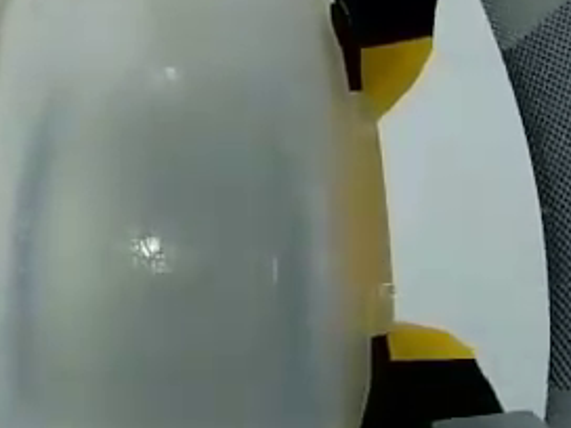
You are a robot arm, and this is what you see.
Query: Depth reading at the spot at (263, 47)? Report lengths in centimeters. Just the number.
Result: 16.1
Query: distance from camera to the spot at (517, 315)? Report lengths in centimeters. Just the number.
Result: 19.6
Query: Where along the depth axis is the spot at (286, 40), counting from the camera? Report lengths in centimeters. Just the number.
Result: 16.4
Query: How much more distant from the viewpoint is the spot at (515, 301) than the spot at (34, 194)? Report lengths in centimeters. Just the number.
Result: 6.2
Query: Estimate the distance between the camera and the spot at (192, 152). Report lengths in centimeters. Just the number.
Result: 14.9
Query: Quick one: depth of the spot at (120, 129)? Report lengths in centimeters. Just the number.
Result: 14.4
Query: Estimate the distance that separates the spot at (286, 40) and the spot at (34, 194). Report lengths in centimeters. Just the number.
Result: 11.1
